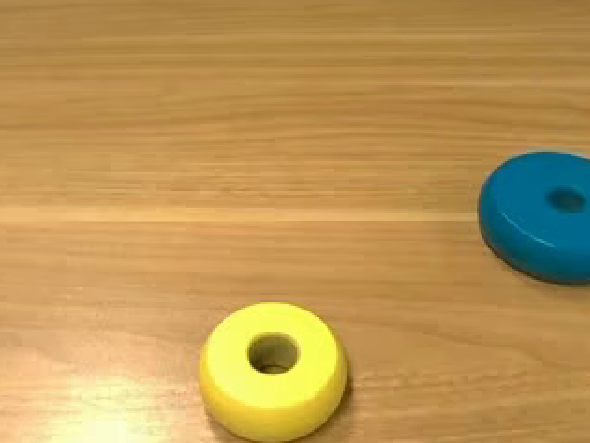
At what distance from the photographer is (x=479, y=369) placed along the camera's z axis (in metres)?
0.25

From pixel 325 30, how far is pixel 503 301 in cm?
21.9

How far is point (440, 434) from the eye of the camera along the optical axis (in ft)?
0.76

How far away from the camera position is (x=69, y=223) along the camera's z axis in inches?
11.99

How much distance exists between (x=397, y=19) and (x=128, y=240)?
0.768 ft

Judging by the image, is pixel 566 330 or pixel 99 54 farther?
pixel 99 54

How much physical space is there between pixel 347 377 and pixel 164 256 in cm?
9.1

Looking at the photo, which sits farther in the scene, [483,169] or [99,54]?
[99,54]

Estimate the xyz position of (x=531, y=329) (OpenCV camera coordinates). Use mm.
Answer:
(88, 40, 266)

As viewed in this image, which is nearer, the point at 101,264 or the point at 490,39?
the point at 101,264

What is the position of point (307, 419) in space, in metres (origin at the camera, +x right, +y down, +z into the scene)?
(0.004, 0.061, 0.222)

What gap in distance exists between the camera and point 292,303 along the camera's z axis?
274mm

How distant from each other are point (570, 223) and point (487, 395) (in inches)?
3.20

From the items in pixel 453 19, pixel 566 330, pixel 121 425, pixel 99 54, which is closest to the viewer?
pixel 121 425

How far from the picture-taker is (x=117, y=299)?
27.4 cm

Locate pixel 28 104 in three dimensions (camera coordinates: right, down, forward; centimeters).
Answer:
(-13.4, -5.9, 36.8)

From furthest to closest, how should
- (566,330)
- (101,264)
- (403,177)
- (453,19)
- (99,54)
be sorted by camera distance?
(453,19), (99,54), (403,177), (101,264), (566,330)

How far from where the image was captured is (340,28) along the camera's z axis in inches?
17.04

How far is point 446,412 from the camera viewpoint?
23.9cm

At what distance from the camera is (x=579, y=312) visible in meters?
0.27

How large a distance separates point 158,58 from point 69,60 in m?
0.05

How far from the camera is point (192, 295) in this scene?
10.86 inches

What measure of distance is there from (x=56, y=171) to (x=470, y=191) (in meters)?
0.19
